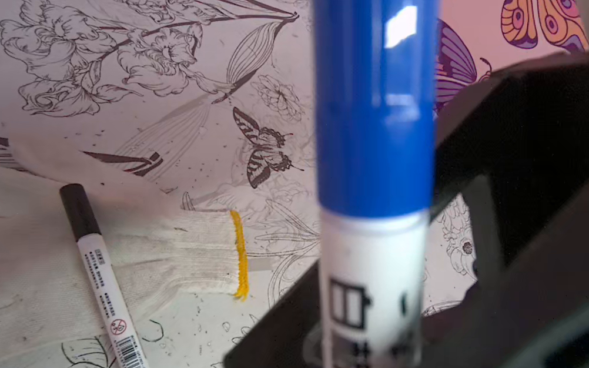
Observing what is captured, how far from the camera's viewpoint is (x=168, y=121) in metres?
0.379

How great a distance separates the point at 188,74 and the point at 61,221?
19.0 cm

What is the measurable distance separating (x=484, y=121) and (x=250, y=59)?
1.408 feet

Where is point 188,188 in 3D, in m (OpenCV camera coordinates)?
(-0.083, 0.005, 0.349)

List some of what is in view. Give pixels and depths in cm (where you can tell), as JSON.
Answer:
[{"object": "black cap", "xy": [81, 211], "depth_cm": 27.7}, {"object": "white pen", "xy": [372, 303]}]

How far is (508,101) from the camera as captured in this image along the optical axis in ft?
0.270

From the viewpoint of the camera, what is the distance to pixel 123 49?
1.321 feet

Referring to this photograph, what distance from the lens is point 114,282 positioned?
0.865 ft

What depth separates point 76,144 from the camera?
329mm

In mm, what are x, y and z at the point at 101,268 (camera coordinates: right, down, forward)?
(-114, 50, 264)

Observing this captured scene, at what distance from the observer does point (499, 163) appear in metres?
0.082

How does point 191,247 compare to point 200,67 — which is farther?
point 200,67

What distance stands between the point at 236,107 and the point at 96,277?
21.7cm

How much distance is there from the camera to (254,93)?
45.4 cm

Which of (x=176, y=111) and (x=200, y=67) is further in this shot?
(x=200, y=67)

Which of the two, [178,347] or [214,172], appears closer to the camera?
[178,347]

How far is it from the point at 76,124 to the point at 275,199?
6.25 inches

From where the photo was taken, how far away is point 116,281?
0.871ft
